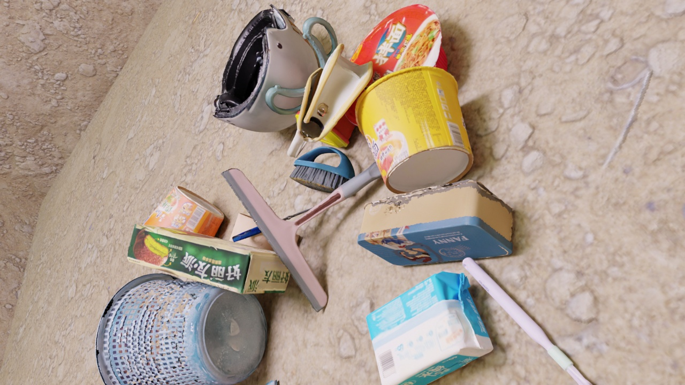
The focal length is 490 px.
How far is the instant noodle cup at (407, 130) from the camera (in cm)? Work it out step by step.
Edges: (399, 70), (426, 187)
Actual size parallel to the image plane ~ 14.9 cm
Size in the image = sqrt((426 - 399)**2 + (187 - 70)**2) = 120 px
Depth = focal length * actual size / size in the image = 490 * 14.9 / 120 = 60.8 cm
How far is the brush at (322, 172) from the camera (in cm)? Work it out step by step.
Edges: (290, 175), (355, 175)
Actual size parallel to the image plane ~ 10.5 cm
Size in the image = 355 - 290 = 65 px
Depth = focal length * actual size / size in the image = 490 * 10.5 / 65 = 79.2 cm
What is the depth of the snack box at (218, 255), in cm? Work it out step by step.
Edges: (130, 242), (288, 279)
Actual size parallel to the image plane ~ 25.4 cm
Size in the image = sqrt((288 - 130)**2 + (279 - 242)**2) = 162 px
Depth = focal length * actual size / size in the image = 490 * 25.4 / 162 = 76.8 cm
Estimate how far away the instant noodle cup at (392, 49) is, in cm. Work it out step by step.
Edges: (350, 59), (441, 42)
Actual size parallel to the image plane ~ 13.6 cm
Size in the image = sqrt((441 - 350)**2 + (59 - 42)**2) = 93 px
Depth = focal length * actual size / size in the image = 490 * 13.6 / 93 = 71.7 cm
